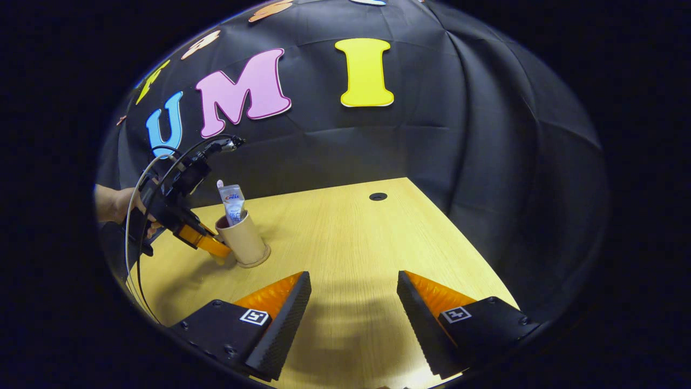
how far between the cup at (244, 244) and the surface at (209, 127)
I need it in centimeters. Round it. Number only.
52

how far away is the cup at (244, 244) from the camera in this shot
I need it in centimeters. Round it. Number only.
27

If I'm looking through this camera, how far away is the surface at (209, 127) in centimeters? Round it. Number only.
42

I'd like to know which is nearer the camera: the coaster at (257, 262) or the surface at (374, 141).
coaster at (257, 262)

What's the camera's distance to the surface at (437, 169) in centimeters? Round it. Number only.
56

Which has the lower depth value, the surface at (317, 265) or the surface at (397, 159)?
surface at (317, 265)

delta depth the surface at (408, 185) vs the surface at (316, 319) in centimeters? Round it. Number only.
37

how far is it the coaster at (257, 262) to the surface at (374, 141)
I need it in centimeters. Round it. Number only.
50

